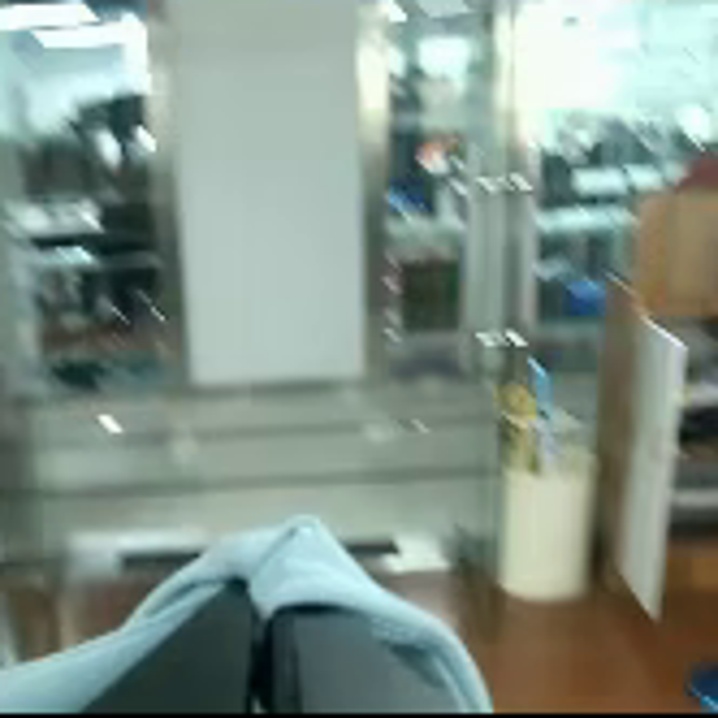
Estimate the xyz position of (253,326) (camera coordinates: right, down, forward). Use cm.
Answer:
(-27.6, -8.5, 258.2)

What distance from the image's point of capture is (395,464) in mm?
2671

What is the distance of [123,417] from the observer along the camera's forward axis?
2.647 m

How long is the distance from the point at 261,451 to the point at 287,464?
0.259 ft

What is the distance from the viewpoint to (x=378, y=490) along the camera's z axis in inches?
105.62

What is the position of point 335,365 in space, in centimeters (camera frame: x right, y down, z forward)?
(-6.3, 1.7, 261.8)

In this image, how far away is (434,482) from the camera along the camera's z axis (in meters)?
2.665

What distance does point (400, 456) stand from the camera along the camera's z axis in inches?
104.91

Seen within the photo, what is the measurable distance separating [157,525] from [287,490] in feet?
1.240

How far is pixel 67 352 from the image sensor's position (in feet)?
8.542

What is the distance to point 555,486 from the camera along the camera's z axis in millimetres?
2427

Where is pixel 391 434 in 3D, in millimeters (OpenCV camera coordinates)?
(85, 202, 2659)

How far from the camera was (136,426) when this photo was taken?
265.3 cm

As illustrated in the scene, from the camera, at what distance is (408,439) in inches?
104.55
